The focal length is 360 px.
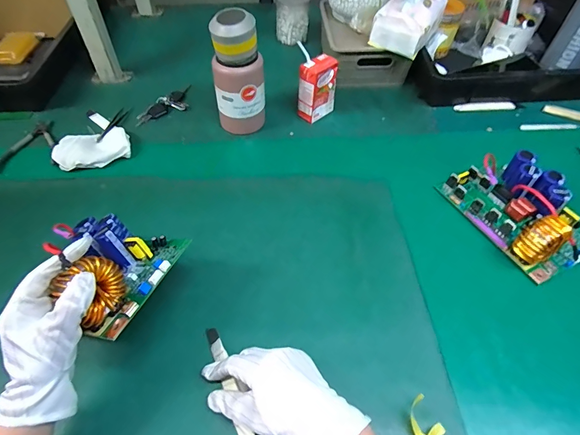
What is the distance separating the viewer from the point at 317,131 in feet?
2.27

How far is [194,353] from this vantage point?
1.380ft

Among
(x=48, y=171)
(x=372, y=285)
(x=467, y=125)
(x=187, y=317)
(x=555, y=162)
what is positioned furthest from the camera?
(x=467, y=125)

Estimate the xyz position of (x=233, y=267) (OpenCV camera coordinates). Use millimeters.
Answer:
(-80, 70, 507)

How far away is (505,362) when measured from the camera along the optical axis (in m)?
0.45

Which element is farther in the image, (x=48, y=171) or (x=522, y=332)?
(x=48, y=171)

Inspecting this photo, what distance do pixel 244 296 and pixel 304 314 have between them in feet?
0.27

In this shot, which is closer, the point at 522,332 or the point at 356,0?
the point at 522,332

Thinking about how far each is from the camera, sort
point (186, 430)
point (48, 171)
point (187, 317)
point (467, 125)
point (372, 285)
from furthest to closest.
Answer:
1. point (467, 125)
2. point (48, 171)
3. point (372, 285)
4. point (187, 317)
5. point (186, 430)

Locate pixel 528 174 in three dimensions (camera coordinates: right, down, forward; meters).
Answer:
(0.350, -0.064, 0.557)

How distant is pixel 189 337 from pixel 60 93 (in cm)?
61.3

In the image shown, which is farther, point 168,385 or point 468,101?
point 468,101

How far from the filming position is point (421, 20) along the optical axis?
0.66 metres

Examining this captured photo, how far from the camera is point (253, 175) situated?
62.0 cm

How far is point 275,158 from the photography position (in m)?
0.65

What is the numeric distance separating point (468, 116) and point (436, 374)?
511 mm

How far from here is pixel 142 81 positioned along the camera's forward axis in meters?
0.76

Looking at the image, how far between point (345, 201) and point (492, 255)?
0.22m

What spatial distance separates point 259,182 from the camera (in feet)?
2.00

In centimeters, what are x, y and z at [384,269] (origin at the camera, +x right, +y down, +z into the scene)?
(12.9, 7.1, 51.4)

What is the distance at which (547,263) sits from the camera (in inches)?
20.26

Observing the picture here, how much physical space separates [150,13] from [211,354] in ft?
3.12

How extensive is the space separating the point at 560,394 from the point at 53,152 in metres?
0.78
